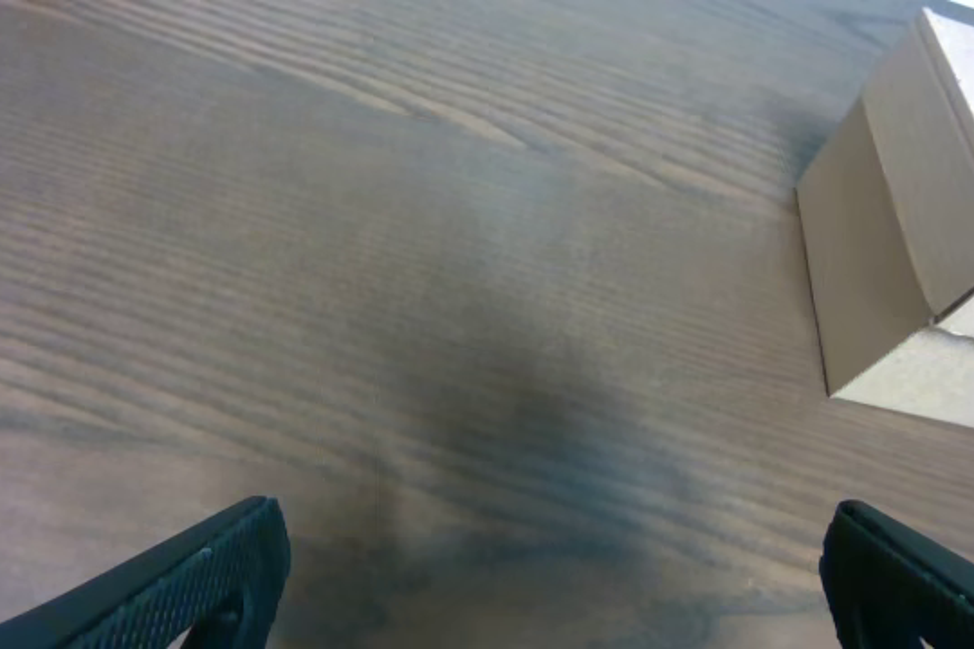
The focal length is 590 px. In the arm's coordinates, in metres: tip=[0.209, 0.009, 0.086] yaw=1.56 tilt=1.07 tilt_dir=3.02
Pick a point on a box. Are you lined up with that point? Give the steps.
Box: at (962, 186)
Spot straight below the gripper: (478, 618)
Gap right in the picture ≈ 0.141 m
Gap up in the picture ≈ 0.122 m
Picture right, in the arm's axes = (cos(yaw), sin(yaw)) = (cos(1.56), sin(1.56)) = (0.011, 1.000)
Picture up, in the arm's axes = (-sin(yaw), cos(yaw)) = (-1.000, 0.011)
Move = gap right · picture right + gap up · picture up = 0.141 · (0.011, 1.000) + 0.122 · (-1.000, 0.011) = (-0.120, 0.142) m
Target = tip + move = (0.209, 0.009) + (-0.120, 0.142) = (0.089, 0.151) m
Distance to move = √((-0.120)² + 0.142²) = 0.186 m
Lined up (within 0.02 m)? 0.186 ≥ 0.02, so no
